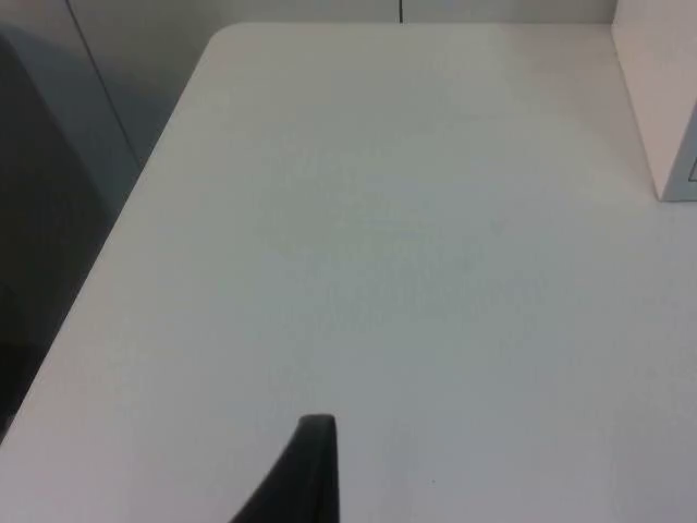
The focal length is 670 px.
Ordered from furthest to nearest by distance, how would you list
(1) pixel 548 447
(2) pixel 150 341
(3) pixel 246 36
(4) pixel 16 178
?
(4) pixel 16 178 > (3) pixel 246 36 > (2) pixel 150 341 > (1) pixel 548 447

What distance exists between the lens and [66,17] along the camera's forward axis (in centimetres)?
79.8

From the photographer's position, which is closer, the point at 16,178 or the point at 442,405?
the point at 442,405

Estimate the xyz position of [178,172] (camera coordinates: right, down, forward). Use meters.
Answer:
(-0.158, -0.091, 0.608)

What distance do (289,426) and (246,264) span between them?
5.89 inches

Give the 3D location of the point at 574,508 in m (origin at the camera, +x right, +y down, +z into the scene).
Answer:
(0.127, 0.135, 0.387)

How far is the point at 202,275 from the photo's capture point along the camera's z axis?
1.719 ft

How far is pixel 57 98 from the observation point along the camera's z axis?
890mm

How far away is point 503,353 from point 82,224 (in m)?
0.810

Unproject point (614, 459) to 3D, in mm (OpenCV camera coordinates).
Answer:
(157, 111, 404)

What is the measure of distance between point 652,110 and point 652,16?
0.267 ft

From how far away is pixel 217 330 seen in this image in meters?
0.488

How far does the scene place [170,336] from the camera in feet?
1.598

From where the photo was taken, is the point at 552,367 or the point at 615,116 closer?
the point at 552,367

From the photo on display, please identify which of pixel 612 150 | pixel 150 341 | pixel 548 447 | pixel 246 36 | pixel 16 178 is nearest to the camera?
pixel 548 447

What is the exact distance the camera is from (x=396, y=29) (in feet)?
2.425

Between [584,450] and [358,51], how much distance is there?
481 mm

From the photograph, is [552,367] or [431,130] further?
[431,130]

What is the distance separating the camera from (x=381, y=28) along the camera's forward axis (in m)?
0.743

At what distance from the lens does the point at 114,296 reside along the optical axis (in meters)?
0.516

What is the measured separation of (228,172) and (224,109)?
9.8cm

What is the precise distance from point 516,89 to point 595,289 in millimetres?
251

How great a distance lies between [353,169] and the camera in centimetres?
59.3
